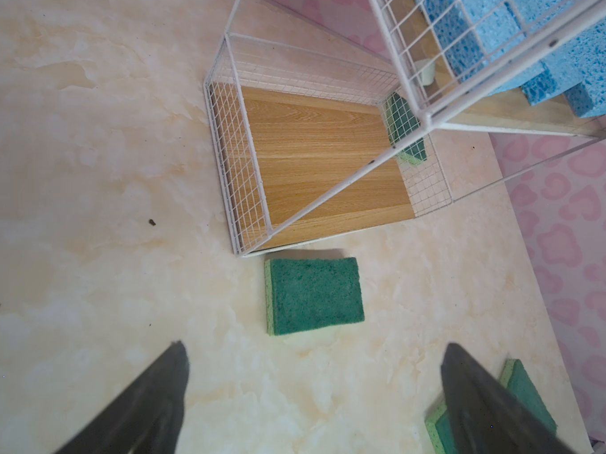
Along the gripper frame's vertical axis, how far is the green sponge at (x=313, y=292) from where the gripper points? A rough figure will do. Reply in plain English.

In the end effector's frame, the vertical correction needed to align with the green sponge at (x=313, y=292) is 15cm down.

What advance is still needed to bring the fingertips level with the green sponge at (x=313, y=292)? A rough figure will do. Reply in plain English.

Measured along the approach axis, the fingertips are short of the green sponge at (x=313, y=292) by 18cm.

